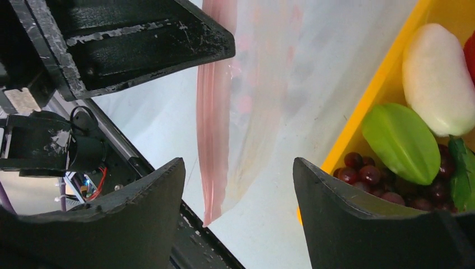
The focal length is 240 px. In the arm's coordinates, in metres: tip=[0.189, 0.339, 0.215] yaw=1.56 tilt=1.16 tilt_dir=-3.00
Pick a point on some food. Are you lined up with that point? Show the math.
Food: at (437, 83)
Going straight down, the gripper lands at: (287, 182)
Error right in the picture ≈ 0.170 m
Error up in the picture ≈ 0.094 m
Picture right, in the arm's axes = (cos(yaw), sin(yaw)) = (cos(1.56), sin(1.56)) = (0.011, 1.000)
Picture up, in the arm's axes = (-sin(yaw), cos(yaw)) = (-1.000, 0.011)
Move = error right * picture right + error up * picture up = 0.170 * (0.011, 1.000) + 0.094 * (-1.000, 0.011) = (-0.092, 0.171) m
Goal = tip + move = (0.189, 0.339) + (-0.092, 0.171) = (0.097, 0.510) m
Length of the move = sqrt((-0.092)^2 + 0.171^2) = 0.194 m
Lined up (within 0.02 m)? 0.194 >= 0.02, so no
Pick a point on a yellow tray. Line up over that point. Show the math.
Yellow tray: at (451, 13)
Going straight down, the gripper lands at: (287, 182)
Error right in the picture ≈ 0.219 m
Error up in the picture ≈ 0.205 m
Picture right, in the arm's axes = (cos(yaw), sin(yaw)) = (cos(1.56), sin(1.56)) = (0.011, 1.000)
Picture up, in the arm's axes = (-sin(yaw), cos(yaw)) = (-1.000, 0.011)
Move = error right * picture right + error up * picture up = 0.219 * (0.011, 1.000) + 0.205 * (-1.000, 0.011) = (-0.203, 0.221) m
Goal = tip + move = (0.189, 0.339) + (-0.203, 0.221) = (-0.014, 0.560) m
Length of the move = sqrt((-0.203)^2 + 0.221^2) = 0.300 m
Lined up to begin with (within 0.02 m)? 0.300 >= 0.02, so no
